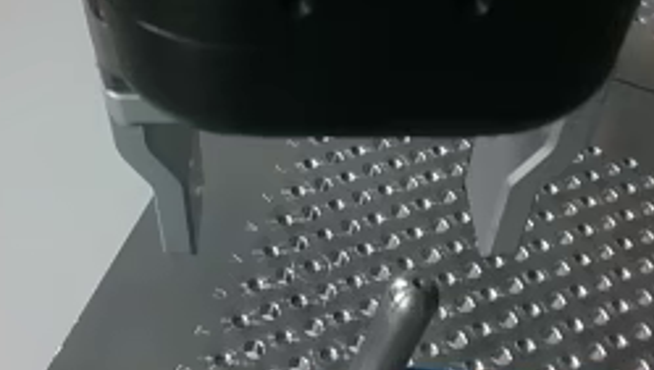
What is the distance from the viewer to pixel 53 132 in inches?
16.22

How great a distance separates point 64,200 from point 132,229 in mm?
48

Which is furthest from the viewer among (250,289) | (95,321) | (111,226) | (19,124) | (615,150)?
(615,150)

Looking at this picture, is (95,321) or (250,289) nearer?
(95,321)

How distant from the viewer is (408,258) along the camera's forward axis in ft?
1.230

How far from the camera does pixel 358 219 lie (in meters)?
0.384

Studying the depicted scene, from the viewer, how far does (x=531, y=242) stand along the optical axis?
15.59 inches

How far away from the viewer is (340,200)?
39.0cm

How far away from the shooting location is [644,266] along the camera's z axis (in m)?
0.405

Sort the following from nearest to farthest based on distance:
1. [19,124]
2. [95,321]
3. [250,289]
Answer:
[95,321] → [250,289] → [19,124]

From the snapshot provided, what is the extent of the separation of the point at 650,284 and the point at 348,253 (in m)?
0.147

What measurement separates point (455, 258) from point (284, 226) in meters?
0.082

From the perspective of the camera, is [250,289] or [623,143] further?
[623,143]

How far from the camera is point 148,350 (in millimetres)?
319

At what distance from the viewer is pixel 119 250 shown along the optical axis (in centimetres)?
34.7

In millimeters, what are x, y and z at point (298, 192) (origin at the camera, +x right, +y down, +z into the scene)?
(-14, 4, 391)

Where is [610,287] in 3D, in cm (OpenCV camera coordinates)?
(13.4, 4.9, 38.7)

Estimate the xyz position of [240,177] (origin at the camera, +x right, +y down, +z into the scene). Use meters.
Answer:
(-0.042, -0.004, 0.387)

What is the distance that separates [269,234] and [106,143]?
110 millimetres

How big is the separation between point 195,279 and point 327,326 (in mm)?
61

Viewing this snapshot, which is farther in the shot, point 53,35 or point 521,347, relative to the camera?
point 53,35

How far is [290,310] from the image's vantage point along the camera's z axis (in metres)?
0.344

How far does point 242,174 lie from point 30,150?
0.111 m
